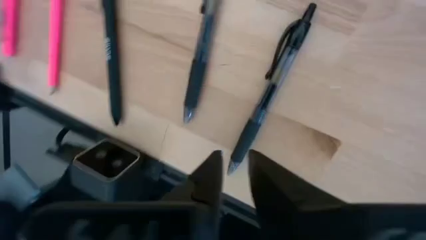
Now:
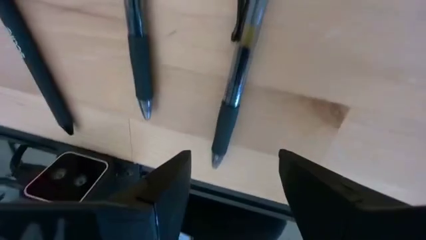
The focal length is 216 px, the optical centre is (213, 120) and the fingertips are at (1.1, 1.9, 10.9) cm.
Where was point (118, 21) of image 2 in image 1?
[188, 50]
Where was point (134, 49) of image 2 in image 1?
[195, 70]
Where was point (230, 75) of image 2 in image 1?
[259, 101]
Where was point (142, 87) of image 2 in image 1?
[191, 97]
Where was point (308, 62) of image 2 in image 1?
[316, 103]
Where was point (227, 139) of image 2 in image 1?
[246, 150]
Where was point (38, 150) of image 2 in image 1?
[78, 133]
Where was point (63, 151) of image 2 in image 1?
[103, 138]
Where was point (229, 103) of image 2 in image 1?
[254, 121]
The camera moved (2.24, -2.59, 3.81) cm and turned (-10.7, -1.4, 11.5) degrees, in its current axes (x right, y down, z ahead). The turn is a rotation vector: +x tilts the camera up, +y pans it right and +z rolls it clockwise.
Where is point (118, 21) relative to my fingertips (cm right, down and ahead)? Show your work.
Same point in image 1: (188, 50)
Lens distortion: small
Without the rotation = (188, 50) rotated by (10.7, 1.4, -11.5) degrees = (173, 9)
Shift in x = 173 - 118 = 55 px
Pixels from centre = 173 - 213 = -40 px
Depth = (focal length * move right - pixels from centre * move ahead) / shift = (216 * 2.24 - (-40) * 3.81) / 55 = (483.84 - (-152.4)) / 55 = 636.24 / 55 = 11.6 cm
Right of the camera = (x - centre x) * depth / focal length = (118 - 213) * 11.6 / 216 = -5.1 cm
Down from the camera = (y - centre y) * depth / focal length = (21 - 120) * 11.6 / 216 = -5.3 cm
Offset = (right, down, depth) - fingertips = (-5.1, -5.3, 11.6) - (1.1, 1.9, 10.9) = (-6.2, -7.2, 0.7) cm
Between the fingers? no
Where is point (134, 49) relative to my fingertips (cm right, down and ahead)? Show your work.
Same point in image 1: (195, 70)
Lens distortion: small
Without the rotation = (195, 70) rotated by (10.7, 1.4, -11.5) degrees = (185, 30)
Shift in x = 185 - 134 = 51 px
Pixels from centre = 185 - 213 = -28 px
Depth = (focal length * move right - pixels from centre * move ahead) / shift = (216 * 2.24 - (-28) * 3.81) / 51 = (483.84 - (-106.68)) / 51 = 590.52 / 51 = 11.6 cm
Right of the camera = (x - centre x) * depth / focal length = (134 - 213) * 11.6 / 216 = -4.2 cm
Down from the camera = (y - centre y) * depth / focal length = (49 - 120) * 11.6 / 216 = -3.8 cm
Offset = (right, down, depth) - fingertips = (-4.2, -3.8, 11.6) - (1.1, 1.9, 10.9) = (-5.3, -5.7, 0.7) cm
Between the fingers? no
